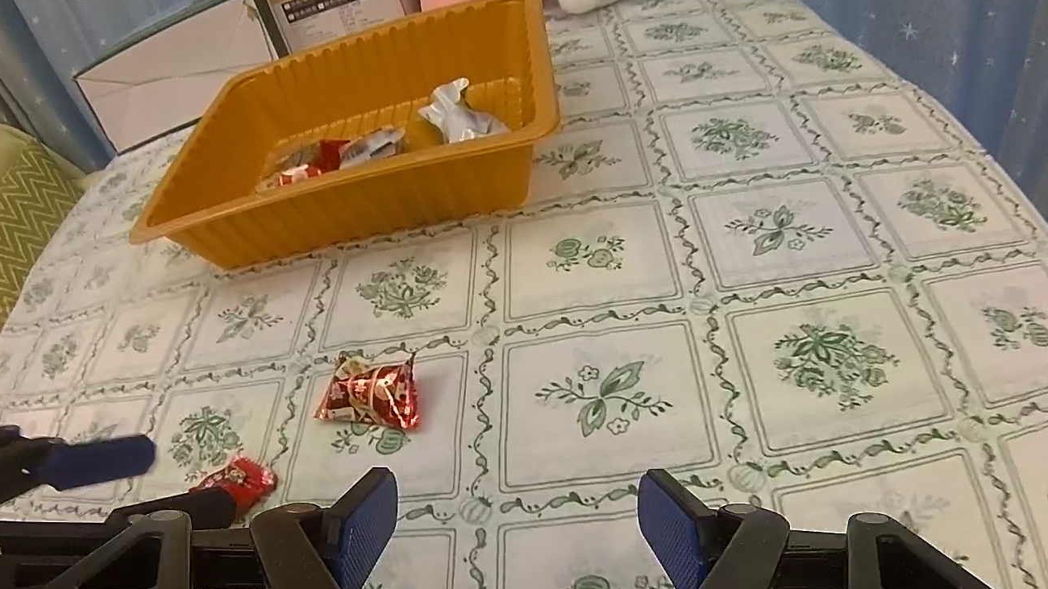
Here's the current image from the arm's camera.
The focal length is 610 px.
The camera is separated from the zigzag cushion by 95 centimeters.
When the orange tray and the red foil candy @ 359,391 are compared by distance to the camera, the closer is the red foil candy.
